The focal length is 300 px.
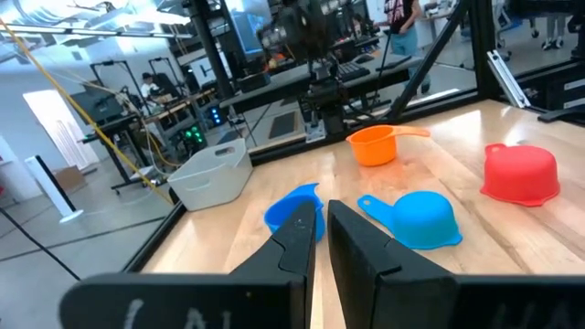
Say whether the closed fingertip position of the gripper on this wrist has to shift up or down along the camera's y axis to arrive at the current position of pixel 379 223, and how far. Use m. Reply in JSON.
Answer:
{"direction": "down", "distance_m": 0.055}

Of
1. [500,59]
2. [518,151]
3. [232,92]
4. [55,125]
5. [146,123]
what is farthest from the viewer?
[55,125]

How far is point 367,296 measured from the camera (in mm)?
66

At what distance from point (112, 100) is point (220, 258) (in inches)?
168.88

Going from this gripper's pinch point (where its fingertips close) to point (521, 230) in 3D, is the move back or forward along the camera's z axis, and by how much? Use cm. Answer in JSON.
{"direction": "forward", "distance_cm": 19.3}

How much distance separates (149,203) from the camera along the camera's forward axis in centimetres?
349.4

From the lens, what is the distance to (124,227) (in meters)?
3.07

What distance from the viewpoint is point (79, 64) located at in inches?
174.10

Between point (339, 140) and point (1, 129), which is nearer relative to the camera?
point (339, 140)

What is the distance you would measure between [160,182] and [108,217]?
2.523ft

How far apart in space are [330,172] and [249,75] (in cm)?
74.5

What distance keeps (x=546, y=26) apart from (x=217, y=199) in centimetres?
508.5

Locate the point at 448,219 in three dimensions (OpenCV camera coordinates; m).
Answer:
(0.164, 0.056, 0.316)

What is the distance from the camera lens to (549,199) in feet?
1.08

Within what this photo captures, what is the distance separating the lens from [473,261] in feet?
0.94

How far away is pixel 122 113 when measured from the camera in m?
3.97

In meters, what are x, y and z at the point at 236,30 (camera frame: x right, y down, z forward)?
(-0.216, -0.503, 1.086)

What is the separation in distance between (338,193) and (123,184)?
181.34 inches

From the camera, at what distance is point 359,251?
0.229 feet

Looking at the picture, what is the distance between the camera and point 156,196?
11.915 ft

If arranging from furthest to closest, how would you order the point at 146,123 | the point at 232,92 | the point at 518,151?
1. the point at 146,123
2. the point at 232,92
3. the point at 518,151

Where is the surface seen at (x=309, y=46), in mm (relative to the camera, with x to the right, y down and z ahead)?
(26, -218, 533)

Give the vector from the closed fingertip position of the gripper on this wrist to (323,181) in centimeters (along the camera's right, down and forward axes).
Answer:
(4.3, 0.8, 45.5)

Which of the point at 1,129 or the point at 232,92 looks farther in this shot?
the point at 1,129

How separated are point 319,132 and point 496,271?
56.7cm

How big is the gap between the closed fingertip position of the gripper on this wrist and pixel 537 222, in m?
0.31
